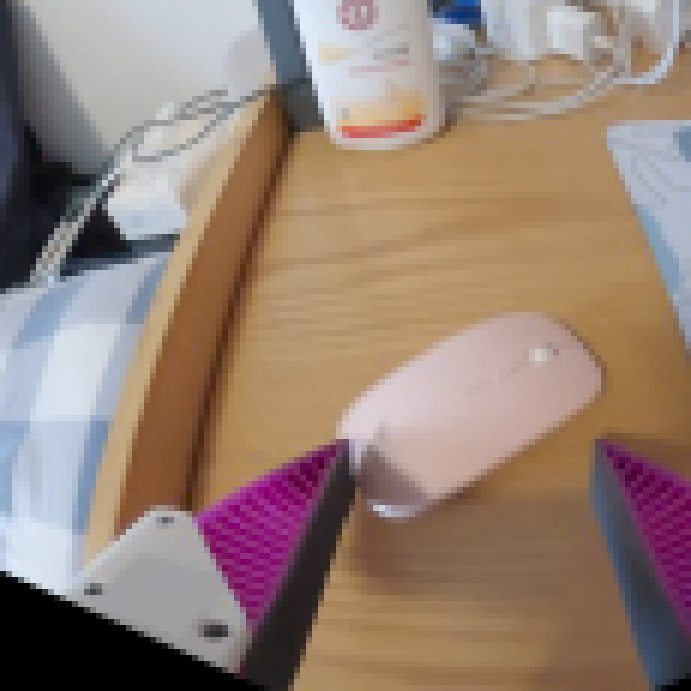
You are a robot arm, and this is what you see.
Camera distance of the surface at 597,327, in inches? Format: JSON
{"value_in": 9.2}
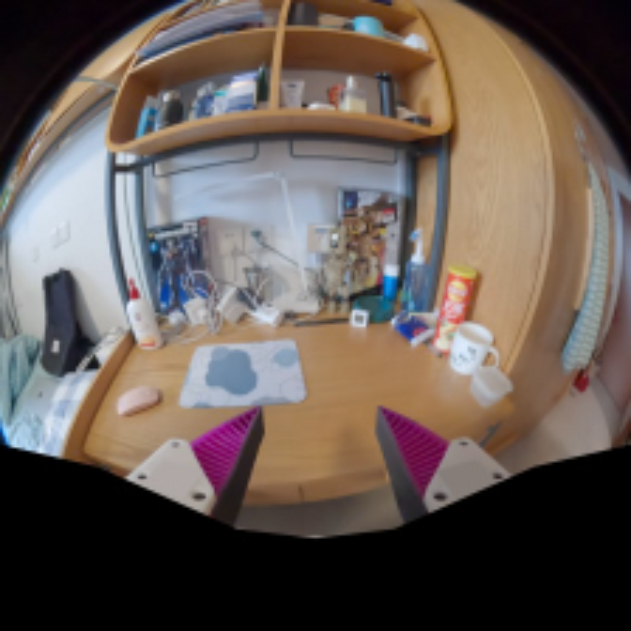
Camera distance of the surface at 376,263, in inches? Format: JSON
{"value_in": 30.4}
